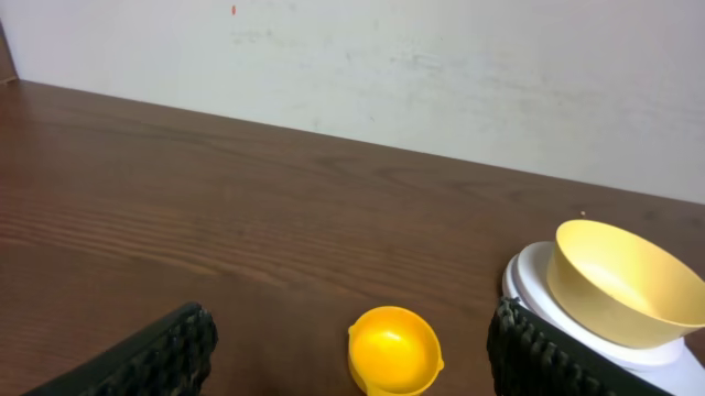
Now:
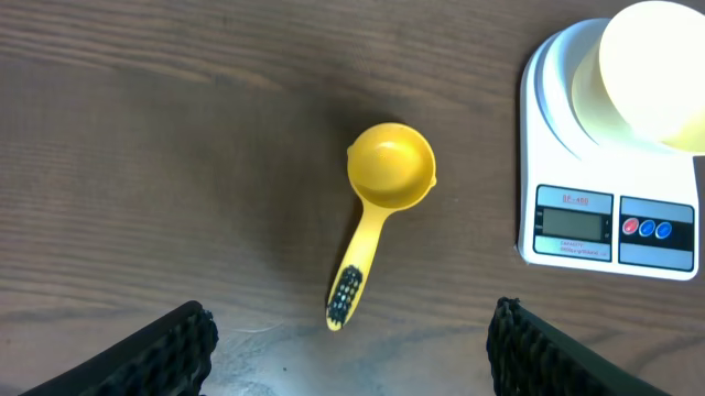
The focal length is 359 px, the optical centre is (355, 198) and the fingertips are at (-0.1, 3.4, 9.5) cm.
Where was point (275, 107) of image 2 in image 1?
[277, 299]
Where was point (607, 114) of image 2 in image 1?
[586, 293]
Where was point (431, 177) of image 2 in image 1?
[437, 361]
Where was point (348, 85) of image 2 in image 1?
[346, 285]
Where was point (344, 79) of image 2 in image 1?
[342, 280]
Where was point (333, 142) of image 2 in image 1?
[331, 331]
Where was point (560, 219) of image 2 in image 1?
out of view
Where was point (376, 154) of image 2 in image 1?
[377, 345]
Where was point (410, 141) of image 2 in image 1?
[411, 325]
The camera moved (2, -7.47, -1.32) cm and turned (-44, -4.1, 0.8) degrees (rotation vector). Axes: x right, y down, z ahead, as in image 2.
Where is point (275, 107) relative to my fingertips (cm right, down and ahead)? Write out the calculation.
Match in image 1: (277, 299)
Lens distortion: small
Without the rotation = (277, 299) rotated by (44, 4.1, -0.8) degrees = (298, 6)
Shift in y = 6 - 107 = -101 px
Pixels from centre = 6 - 198 = -192 px
Depth = (focal length * move down - pixels from centre * move ahead) / shift = (359 * (-7.47) - (-192) * (-1.32)) / (-101) = (-2681.73 - 253.44) / (-101) = -2935.17 / (-101) = 29.1 cm
Right of the camera = (x - centre x) * depth / focal length = (275 - 355) * 29.1 / 359 = -6.5 cm
Down from the camera = (y - centre y) * depth / focal length = (107 - 198) * 29.1 / 359 = -7.4 cm
From the fingertips = (right, down, depth) - fingertips = (-6.5, -7.4, 29.1) - (-0.1, 3.4, 9.5) = (-6.4, -10.8, 19.6) cm
Between the fingers? no
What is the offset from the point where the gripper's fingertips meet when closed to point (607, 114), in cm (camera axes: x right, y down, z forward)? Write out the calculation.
Match in image 1: (586, 293)
Lens distortion: small
Without the rotation = (586, 293) rotated by (44, 4.1, -0.8) degrees = (654, -10)
Shift in y = -10 - 114 = -124 px
Pixels from centre = -10 - 198 = -208 px
Depth = (focal length * move down - pixels from centre * move ahead) / shift = (359 * (-7.47) - (-208) * (-1.32)) / (-124) = (-2681.73 - 274.56) / (-124) = -2956.29 / (-124) = 23.8 cm
Right of the camera ~ 16.9 cm
Down from the camera ~ -5.6 cm
From the fingertips = (right, down, depth) - fingertips = (16.9, -5.6, 23.8) - (-0.1, 3.4, 9.5) = (17.0, -9.0, 14.3) cm
Between the fingers? no
